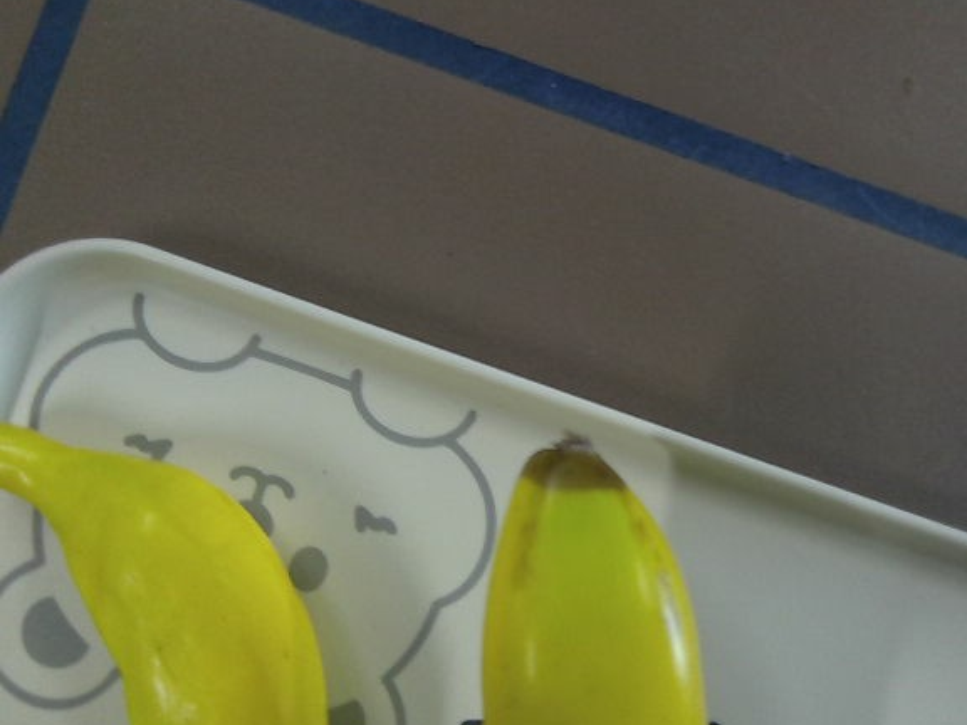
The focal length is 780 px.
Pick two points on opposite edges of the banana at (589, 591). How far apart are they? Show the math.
Real size ≈ 3.6 cm
Edges: (489, 591), (687, 591)
Size in the image = 687 - 489 = 198 px
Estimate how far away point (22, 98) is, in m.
0.19
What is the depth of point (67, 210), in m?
0.19
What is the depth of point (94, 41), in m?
0.19
